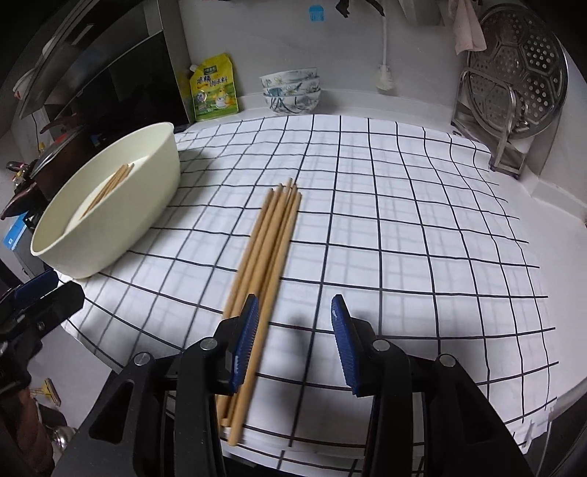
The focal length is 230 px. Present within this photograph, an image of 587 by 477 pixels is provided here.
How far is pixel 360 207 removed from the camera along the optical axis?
0.22 m

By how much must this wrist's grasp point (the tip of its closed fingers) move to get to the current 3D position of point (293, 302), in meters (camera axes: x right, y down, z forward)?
(-0.002, 0.003, 0.037)

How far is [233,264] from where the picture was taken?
193 mm

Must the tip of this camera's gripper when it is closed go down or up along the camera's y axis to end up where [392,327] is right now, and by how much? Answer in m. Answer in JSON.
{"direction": "down", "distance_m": 0.019}

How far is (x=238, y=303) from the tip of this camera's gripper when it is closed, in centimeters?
5.7

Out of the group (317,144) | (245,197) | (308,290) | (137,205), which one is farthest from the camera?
(317,144)

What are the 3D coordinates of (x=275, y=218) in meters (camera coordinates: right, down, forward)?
(-0.019, -0.031, 0.219)

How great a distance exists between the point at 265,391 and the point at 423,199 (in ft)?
0.80

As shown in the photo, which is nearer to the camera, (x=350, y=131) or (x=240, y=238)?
(x=240, y=238)

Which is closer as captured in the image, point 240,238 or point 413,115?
point 240,238

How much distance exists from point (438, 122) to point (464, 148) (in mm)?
214

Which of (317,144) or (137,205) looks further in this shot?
(317,144)

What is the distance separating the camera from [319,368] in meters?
0.13

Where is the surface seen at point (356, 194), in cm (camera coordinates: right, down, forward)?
(6.9, -6.2, 23.7)

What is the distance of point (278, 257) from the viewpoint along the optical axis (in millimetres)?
191

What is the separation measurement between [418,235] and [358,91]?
0.42 m

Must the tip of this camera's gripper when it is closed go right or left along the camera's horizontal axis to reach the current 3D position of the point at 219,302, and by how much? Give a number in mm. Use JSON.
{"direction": "left", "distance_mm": 61}

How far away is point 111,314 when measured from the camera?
16.4 cm

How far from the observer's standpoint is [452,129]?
1.233 feet

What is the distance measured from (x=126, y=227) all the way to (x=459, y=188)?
40.6 cm

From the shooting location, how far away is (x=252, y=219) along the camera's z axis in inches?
8.91

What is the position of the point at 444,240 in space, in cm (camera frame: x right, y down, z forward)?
(14.8, -1.0, 18.7)

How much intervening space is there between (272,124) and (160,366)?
393mm

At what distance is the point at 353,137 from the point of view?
32.0 cm

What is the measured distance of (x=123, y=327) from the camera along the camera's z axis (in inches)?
6.11

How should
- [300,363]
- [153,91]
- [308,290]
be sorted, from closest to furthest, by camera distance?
[300,363] → [308,290] → [153,91]

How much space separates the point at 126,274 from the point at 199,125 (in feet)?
1.45
